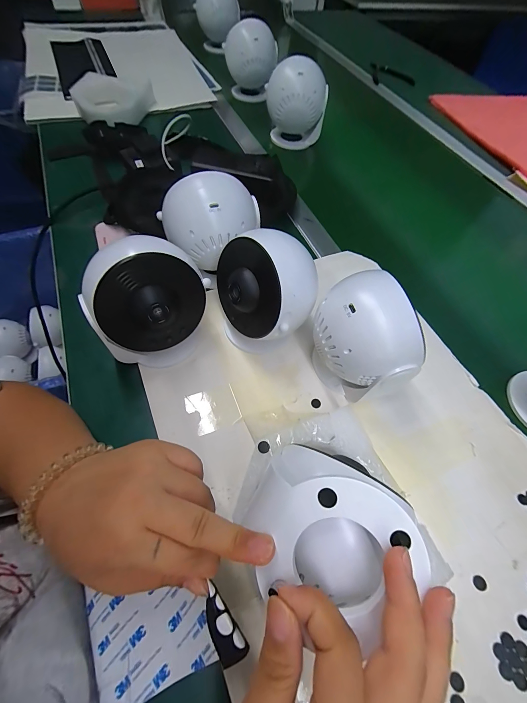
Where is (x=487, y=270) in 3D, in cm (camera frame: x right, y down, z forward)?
(75.0, -27.0, 97.8)

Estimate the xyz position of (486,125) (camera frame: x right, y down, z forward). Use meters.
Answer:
(0.575, -0.584, 0.755)

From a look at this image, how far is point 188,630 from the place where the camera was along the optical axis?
19.2cm

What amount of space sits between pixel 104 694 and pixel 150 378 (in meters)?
0.236

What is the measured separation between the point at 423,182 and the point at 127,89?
75.6cm

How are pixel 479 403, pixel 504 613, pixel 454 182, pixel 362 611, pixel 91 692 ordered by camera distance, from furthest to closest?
1. pixel 454 182
2. pixel 479 403
3. pixel 504 613
4. pixel 91 692
5. pixel 362 611

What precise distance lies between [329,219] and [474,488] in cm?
77.1

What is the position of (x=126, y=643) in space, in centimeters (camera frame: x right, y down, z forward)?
(-9.5, 20.2, 20.2)

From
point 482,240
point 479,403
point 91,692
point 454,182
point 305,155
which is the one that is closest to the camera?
point 91,692

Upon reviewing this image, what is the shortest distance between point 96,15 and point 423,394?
4.631ft

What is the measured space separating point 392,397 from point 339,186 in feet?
2.125

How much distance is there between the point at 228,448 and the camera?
0.282 metres

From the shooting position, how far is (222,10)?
2.497ft

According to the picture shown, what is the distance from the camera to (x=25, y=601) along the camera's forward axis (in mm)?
191

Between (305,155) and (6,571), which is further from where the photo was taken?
(305,155)

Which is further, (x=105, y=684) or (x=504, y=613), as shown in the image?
(x=504, y=613)

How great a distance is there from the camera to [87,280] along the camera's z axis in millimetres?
259

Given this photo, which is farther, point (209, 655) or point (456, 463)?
point (456, 463)

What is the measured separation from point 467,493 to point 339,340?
0.198 meters

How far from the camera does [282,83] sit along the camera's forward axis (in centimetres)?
50.2

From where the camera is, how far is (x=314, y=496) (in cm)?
15.5

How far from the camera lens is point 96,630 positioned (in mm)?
212

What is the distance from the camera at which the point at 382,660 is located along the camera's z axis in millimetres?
125
